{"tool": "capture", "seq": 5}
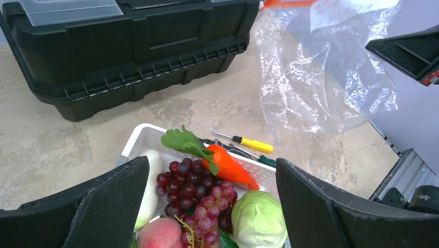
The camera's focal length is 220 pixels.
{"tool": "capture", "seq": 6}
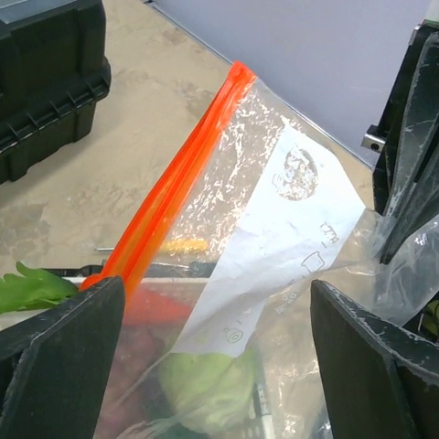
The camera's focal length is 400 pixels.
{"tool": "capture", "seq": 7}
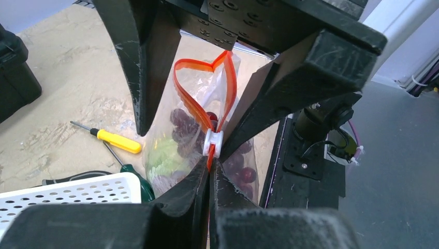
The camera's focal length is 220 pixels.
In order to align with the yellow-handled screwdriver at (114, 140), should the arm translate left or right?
Left
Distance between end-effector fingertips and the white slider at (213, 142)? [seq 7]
13 millimetres
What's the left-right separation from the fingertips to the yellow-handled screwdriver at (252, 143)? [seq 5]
76 millimetres right
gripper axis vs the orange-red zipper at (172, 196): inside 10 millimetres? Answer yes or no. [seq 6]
No
